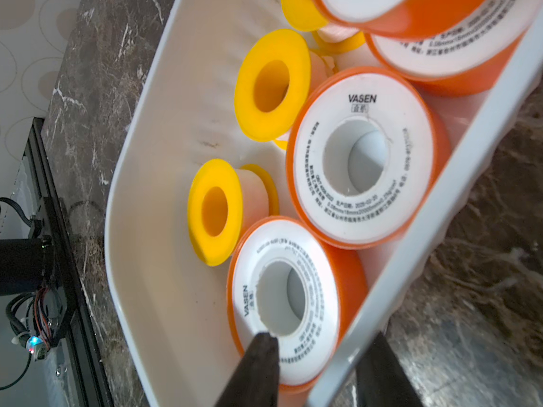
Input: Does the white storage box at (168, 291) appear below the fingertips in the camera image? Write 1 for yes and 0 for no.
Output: 0
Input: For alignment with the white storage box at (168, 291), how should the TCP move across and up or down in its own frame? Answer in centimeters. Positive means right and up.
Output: (-8.4, -5.1)
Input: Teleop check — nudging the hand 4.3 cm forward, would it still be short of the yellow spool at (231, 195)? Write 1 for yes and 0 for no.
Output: 1
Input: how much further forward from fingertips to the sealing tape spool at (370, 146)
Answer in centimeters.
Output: 7.3
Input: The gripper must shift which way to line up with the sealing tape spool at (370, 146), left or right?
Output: right
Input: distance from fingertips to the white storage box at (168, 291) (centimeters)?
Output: 11.9
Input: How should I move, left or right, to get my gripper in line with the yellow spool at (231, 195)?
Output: left
